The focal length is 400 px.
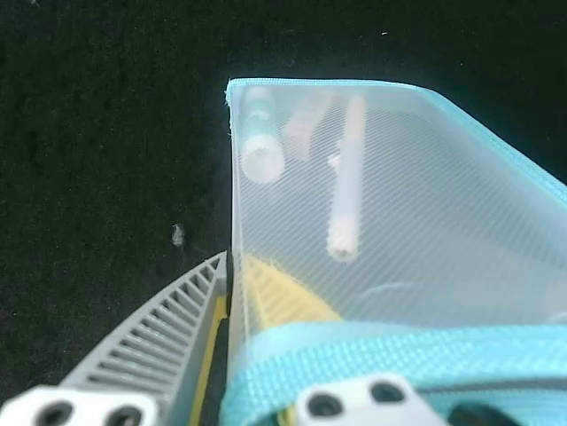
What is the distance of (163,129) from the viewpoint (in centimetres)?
25.0

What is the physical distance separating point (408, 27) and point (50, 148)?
0.780 ft

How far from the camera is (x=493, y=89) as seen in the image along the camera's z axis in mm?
257

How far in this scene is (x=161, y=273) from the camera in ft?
0.79

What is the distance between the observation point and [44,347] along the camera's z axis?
0.766 ft

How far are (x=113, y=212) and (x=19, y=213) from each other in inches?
2.19

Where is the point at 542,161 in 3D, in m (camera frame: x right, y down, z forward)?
(0.169, -0.030, 0.254)

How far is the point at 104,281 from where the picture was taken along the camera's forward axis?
23.9 cm

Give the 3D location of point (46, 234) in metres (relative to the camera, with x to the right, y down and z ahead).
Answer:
(-0.135, 0.016, 0.241)

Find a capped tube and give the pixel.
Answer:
(261, 144)

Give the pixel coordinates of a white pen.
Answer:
[347,188]

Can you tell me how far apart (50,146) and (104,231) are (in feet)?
0.20

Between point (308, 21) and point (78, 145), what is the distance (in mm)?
164

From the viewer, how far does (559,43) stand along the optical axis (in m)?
0.26

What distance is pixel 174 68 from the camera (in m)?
0.25

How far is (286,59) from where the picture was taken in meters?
0.26
